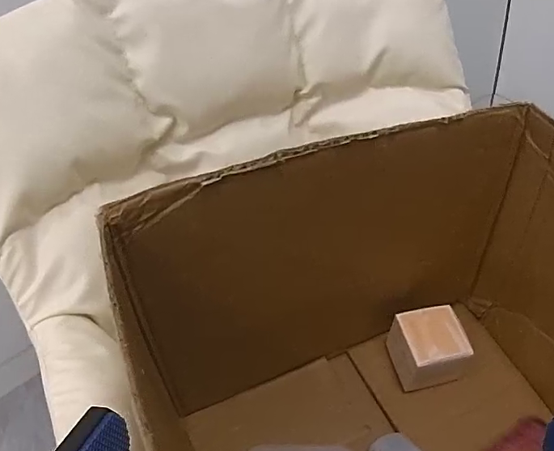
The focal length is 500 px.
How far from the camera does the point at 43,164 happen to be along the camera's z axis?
0.349 metres

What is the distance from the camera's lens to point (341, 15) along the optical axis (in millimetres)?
457

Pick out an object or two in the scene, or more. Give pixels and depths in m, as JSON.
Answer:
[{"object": "cream armchair", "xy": [192, 73], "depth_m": 0.426}, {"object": "small pale wooden cube", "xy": [431, 346], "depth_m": 0.361}]

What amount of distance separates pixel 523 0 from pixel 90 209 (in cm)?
141.3

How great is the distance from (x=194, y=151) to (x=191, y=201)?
8.33 inches

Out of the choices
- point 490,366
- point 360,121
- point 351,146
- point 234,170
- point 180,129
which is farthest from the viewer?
point 360,121

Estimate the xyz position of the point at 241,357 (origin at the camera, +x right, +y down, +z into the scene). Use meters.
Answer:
(-0.027, 0.096, 0.353)

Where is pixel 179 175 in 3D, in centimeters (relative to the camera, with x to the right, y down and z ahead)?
(-9.0, -4.7, 45.0)

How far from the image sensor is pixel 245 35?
437 mm

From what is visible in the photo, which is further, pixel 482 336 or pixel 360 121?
pixel 360 121

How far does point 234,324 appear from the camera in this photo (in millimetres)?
327

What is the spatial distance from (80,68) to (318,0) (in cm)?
23.3

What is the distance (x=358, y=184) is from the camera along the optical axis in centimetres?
29.7

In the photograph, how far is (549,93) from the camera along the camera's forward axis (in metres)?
1.337

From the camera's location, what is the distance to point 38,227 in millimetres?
355

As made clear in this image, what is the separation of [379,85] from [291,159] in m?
0.264

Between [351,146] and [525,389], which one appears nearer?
[351,146]

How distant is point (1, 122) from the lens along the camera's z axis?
0.333m
